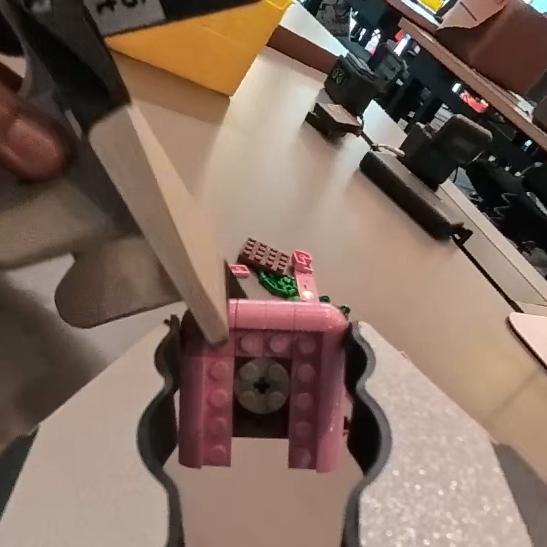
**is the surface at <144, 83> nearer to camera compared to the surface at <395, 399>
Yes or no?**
No.

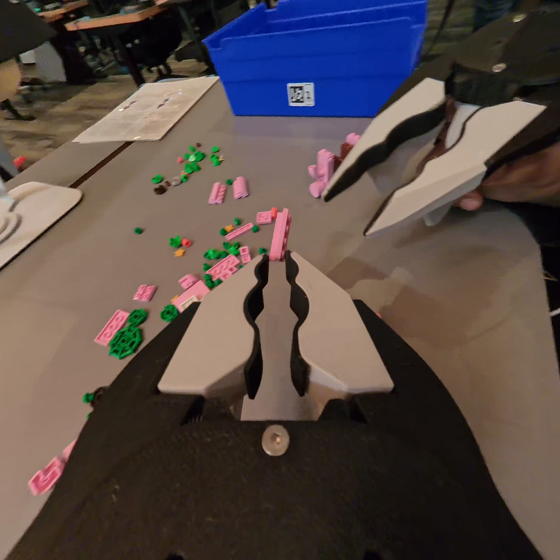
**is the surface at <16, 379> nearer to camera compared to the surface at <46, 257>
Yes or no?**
Yes.

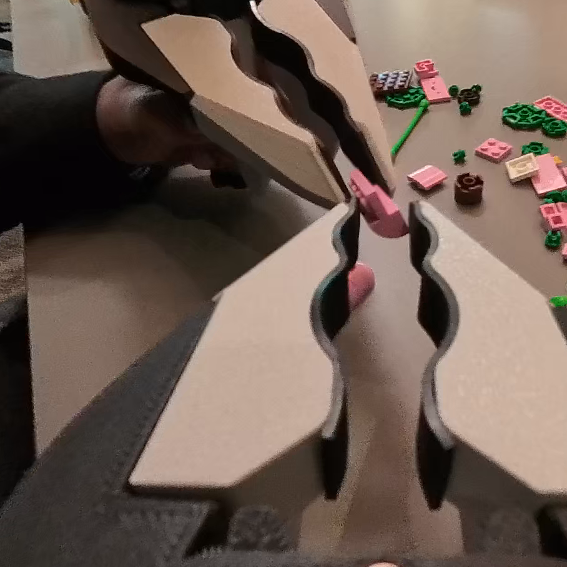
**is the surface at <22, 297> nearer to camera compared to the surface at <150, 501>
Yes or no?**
No.

